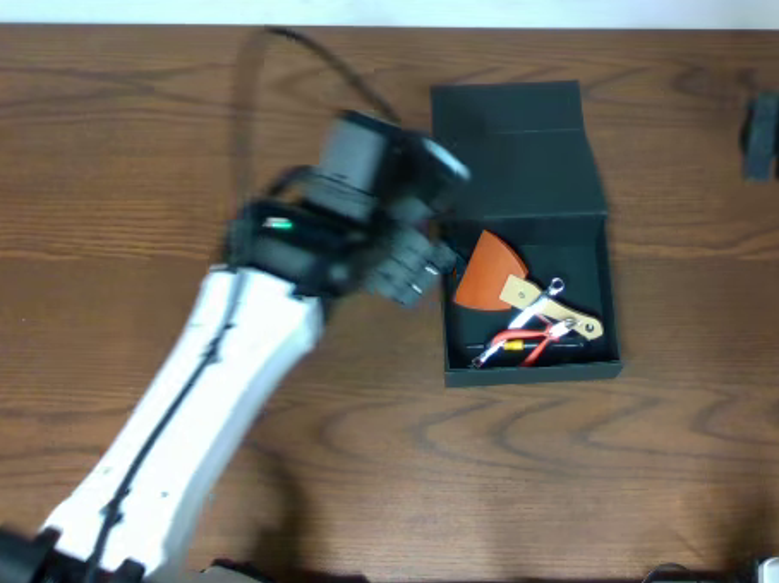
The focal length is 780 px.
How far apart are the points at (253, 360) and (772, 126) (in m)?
0.434
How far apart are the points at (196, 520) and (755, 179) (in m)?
0.484
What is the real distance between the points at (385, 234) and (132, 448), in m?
0.260
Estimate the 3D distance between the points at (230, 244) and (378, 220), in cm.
15.7
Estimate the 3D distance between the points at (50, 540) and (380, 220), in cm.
32.4
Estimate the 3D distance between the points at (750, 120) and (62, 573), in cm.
56.8
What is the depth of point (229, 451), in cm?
46.0
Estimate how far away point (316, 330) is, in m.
0.504
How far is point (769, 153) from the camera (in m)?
0.623
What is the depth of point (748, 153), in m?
0.623
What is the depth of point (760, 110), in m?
0.615
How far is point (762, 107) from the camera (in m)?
0.614
